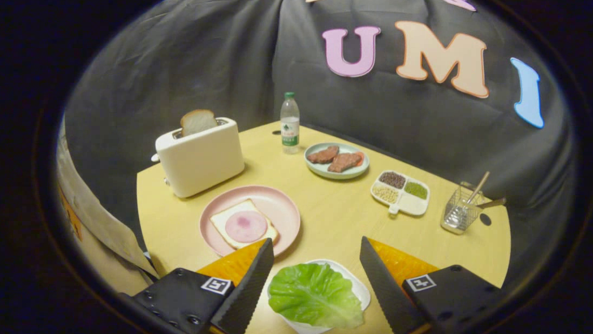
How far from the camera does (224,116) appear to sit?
84.2 centimetres

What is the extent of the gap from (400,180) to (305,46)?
2.654 feet

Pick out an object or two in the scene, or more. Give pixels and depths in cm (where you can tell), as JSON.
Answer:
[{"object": "water bottle", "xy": [289, 122]}, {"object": "pink plate", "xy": [278, 208], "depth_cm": 37.1}, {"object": "white toaster", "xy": [202, 158], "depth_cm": 38.8}, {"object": "green lettuce leaf", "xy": [314, 295]}, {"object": "small white tray", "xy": [360, 288], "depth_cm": 20.0}]

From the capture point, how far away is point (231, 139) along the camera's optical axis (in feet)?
1.418

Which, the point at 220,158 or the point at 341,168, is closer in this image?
the point at 220,158

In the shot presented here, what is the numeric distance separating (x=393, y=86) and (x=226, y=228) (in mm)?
693

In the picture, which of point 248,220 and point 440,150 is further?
point 440,150

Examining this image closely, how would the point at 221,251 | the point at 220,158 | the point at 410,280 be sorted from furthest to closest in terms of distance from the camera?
the point at 220,158, the point at 221,251, the point at 410,280

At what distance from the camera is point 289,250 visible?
0.292 metres

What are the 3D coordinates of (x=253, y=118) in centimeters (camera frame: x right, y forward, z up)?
(-25.4, 95.8, 31.8)

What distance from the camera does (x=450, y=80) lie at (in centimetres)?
32.7

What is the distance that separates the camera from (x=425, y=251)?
0.812 ft

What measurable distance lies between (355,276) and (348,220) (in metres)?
0.149

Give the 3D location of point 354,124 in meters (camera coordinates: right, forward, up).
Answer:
(0.240, 0.707, 0.213)

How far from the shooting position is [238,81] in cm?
79.4

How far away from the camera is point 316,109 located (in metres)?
0.817

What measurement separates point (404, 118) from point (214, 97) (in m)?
0.852

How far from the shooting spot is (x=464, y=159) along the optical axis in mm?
399
